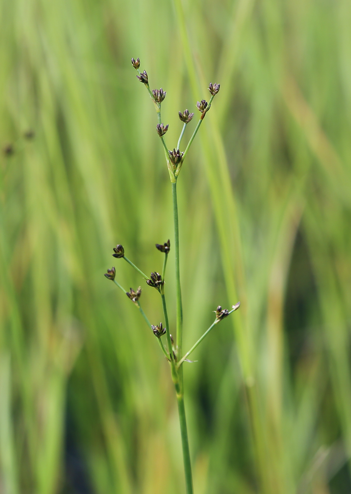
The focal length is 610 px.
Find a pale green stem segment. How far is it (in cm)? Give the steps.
Position in the image: (177, 272)
Opposite edges: (175, 183), (180, 356)
Apparent span = √((180 − 175)² + (356 − 183)²) = 173 px
Actual span ≈ 5.6 cm
Distance from the camera = focal length × actual span ÷ apparent span = 610 × 5.6 ÷ 173 = 19.7 cm
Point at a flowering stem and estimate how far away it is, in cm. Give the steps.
Position in the image: (195, 131)
Opposite edges: (181, 161), (213, 94)
Apparent span = √((213 − 181)² + (161 − 94)²) = 74 px
Actual span ≈ 2.4 cm
Distance from the camera = focal length × actual span ÷ apparent span = 610 × 2.4 ÷ 74 = 19.8 cm
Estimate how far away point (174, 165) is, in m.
0.205
